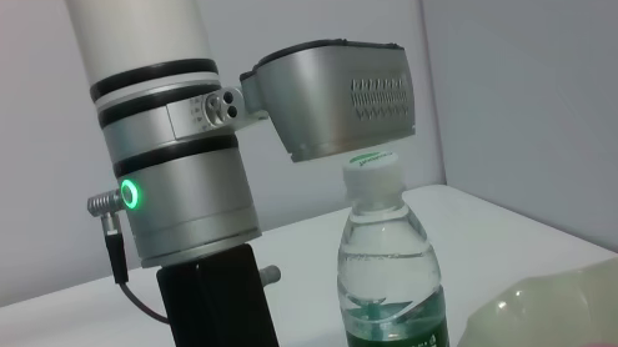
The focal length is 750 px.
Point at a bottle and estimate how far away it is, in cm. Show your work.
Position in the image: (390, 276)
Edge pixels: (342, 313), (444, 298)
Size in the image = sqrt((444 - 342)^2 + (313 - 298)^2) = 103 px
Actual size: about 5.7 cm
Depth = focal length * actual size / size in the image = 750 * 5.7 / 103 = 41.5 cm
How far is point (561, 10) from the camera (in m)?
0.641
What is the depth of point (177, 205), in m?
0.293
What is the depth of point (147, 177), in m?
0.293
